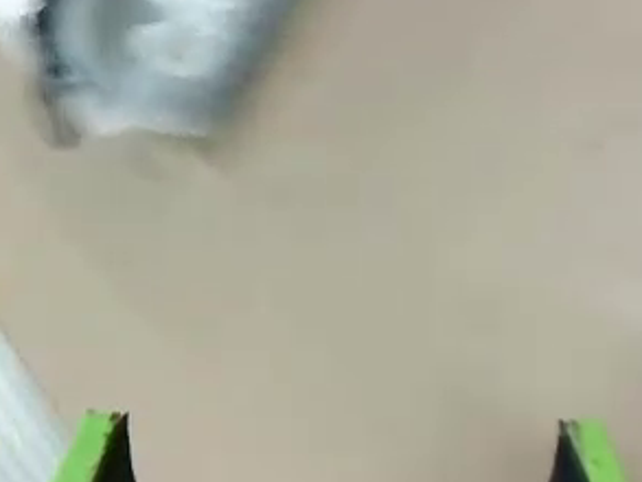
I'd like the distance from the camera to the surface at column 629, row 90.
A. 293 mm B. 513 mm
A
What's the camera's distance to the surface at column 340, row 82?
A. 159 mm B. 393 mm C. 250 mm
B
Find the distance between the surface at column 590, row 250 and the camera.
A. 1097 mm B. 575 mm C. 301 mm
C
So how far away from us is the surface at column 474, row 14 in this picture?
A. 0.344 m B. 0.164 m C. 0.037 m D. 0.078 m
A
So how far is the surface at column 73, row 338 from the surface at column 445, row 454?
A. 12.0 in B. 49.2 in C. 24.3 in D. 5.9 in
A
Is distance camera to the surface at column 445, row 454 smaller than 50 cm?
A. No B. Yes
B
